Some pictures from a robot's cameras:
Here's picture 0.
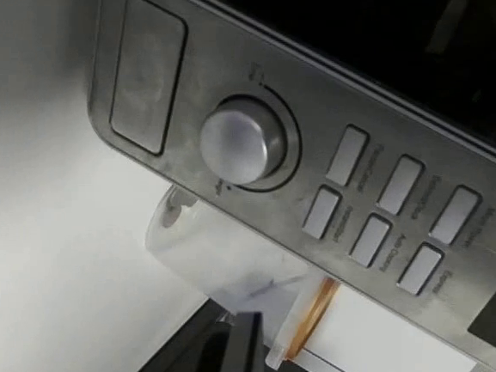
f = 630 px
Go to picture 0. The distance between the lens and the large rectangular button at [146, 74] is 24 centimeters.
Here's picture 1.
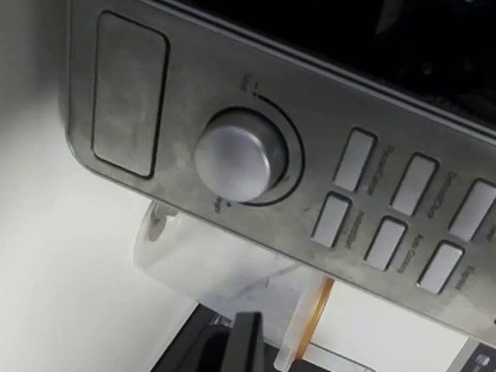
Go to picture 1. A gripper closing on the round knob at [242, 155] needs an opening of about 3 centimeters.
